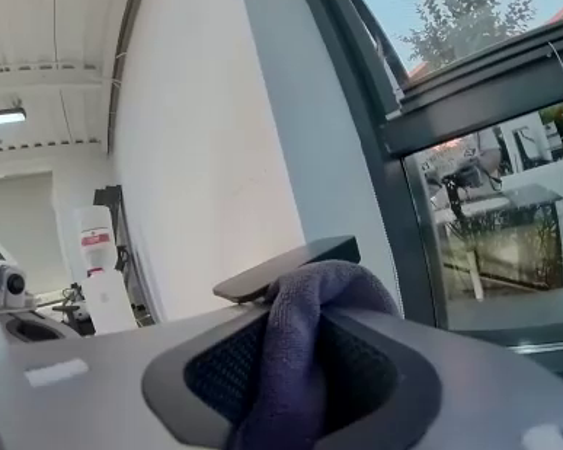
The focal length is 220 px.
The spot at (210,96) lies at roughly 38.0 centimetres from the camera.
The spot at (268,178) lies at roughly 30.0 centimetres from the camera.
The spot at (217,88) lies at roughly 35.5 centimetres from the camera.
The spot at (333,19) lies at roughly 38.6 centimetres from the camera.
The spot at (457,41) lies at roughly 29.0 centimetres from the camera.
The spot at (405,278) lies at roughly 42.5 centimetres from the camera.
